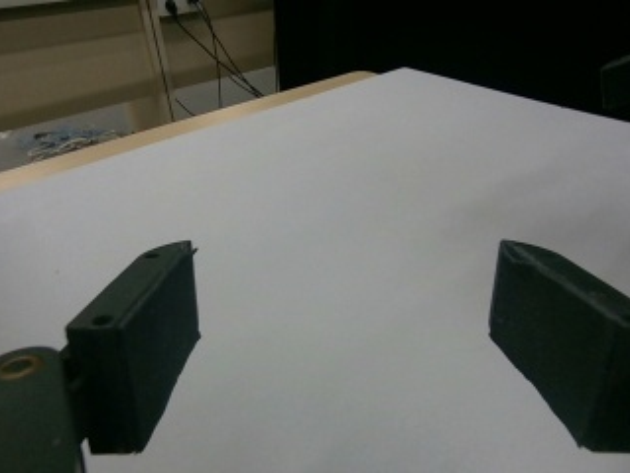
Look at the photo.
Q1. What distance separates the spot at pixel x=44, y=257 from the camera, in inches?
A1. Approximately 12.3 in

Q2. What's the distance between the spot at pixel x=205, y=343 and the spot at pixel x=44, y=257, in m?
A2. Approximately 0.160 m

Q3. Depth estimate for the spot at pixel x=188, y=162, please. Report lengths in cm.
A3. Approximately 43.2 cm

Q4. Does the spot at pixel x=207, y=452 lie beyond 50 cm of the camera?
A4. No

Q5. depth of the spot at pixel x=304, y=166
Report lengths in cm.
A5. Approximately 41.7 cm

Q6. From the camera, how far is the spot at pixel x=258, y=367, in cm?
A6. Approximately 23.2 cm

